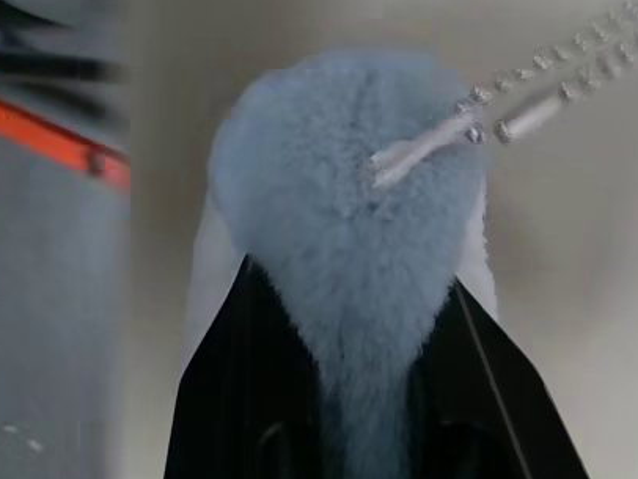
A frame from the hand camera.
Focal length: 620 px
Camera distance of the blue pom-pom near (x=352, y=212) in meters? 0.070
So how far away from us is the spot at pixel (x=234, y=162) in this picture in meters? 0.077
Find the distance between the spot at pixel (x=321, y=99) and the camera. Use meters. 0.077
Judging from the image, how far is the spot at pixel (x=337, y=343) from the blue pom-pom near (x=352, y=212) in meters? 0.014
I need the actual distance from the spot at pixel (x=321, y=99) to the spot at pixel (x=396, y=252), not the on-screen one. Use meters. 0.022
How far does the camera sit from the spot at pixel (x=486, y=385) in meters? 0.065
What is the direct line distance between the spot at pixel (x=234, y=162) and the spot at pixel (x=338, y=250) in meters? 0.019
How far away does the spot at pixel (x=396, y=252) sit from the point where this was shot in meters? 0.069
